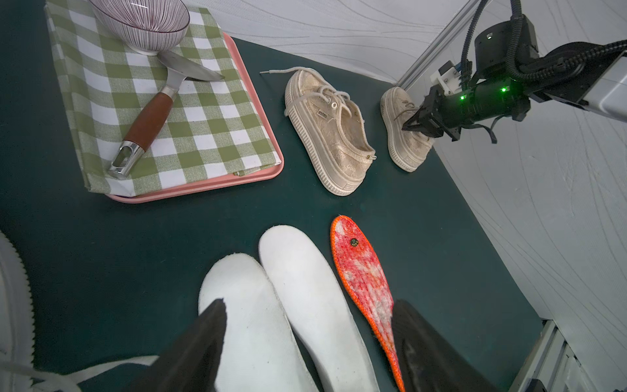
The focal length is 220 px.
(1) With the camera's leftward direction counted as positive, is the sideways correction the gripper needs to line up with the red speckled insole positive or negative?
Options: negative | positive
Solution: negative
(2) Suppose the red speckled insole is slid to the left in the camera's view while the gripper stays still. Relative to the gripper, is the red speckled insole moving away from it or toward it?
Options: toward it | away from it
Solution: toward it
